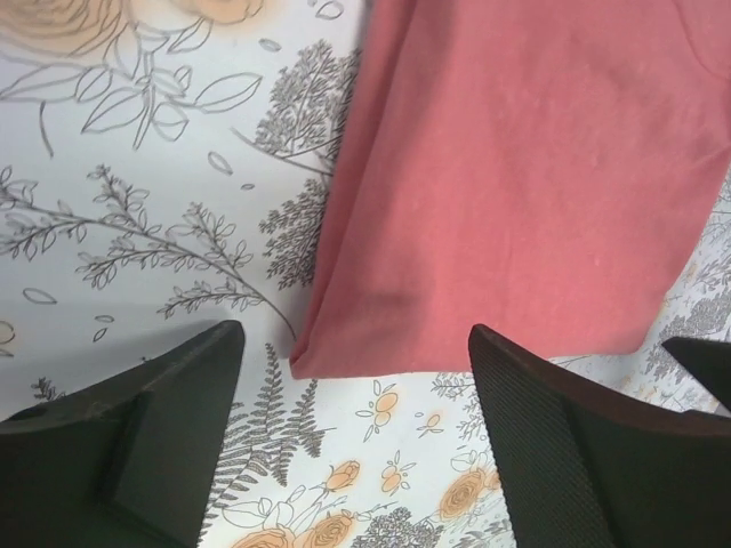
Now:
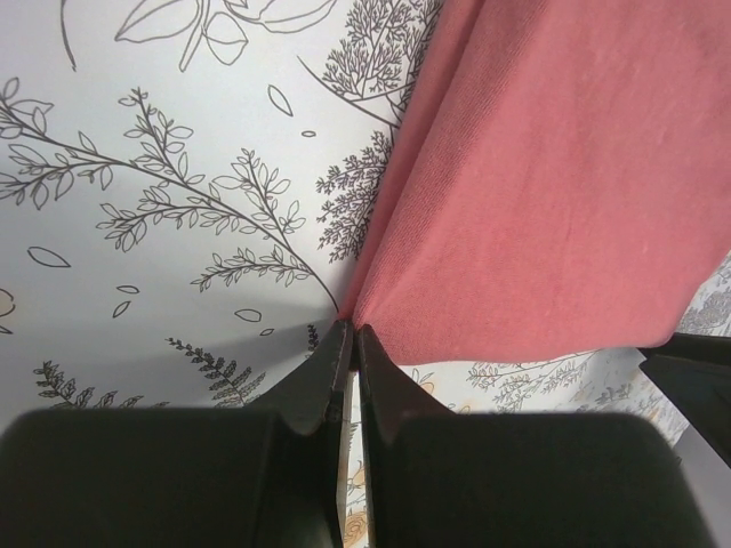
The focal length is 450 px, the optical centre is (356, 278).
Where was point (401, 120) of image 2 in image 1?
[332, 168]
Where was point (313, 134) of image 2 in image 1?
[252, 186]
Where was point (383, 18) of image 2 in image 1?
[303, 91]
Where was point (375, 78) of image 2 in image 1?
[302, 137]
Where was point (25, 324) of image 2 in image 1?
[23, 349]
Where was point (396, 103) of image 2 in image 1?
[325, 155]
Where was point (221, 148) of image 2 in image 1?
[173, 204]
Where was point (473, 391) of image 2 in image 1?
[440, 400]
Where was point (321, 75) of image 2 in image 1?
[254, 140]
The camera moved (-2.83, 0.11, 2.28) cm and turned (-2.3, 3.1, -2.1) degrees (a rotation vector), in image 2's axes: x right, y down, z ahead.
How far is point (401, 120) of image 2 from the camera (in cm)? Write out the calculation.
In image 1: (332, 168)
Lens distortion: small
Corrected for the turn = (332, 168) rotated by (2.3, -3.1, 2.1) degrees = (312, 147)
Parallax in x = 312 − 401 = -89 px
Pixels from centre = 312 − 356 = -44 px
Depth = (focal length × move right − pixels from centre × move ahead) / parallax = (450 × (-2.83) − (-44) × 2.28) / (-89) = (-1273.5 − (-100.32)) / (-89) = -1173.18 / (-89) = 13.2 cm
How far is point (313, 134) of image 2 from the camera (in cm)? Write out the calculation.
In image 1: (252, 186)
Lens distortion: small
Corrected for the turn = (252, 186) rotated by (2.3, -3.1, 2.1) degrees = (229, 161)
Parallax in x = 229 − 313 = -84 px
Pixels from centre = 229 − 356 = -127 px
Depth = (focal length × move right − pixels from centre × move ahead) / parallax = (450 × (-2.83) − (-127) × 2.28) / (-84) = (-1273.5 − (-289.56)) / (-84) = -983.94 / (-84) = 11.7 cm
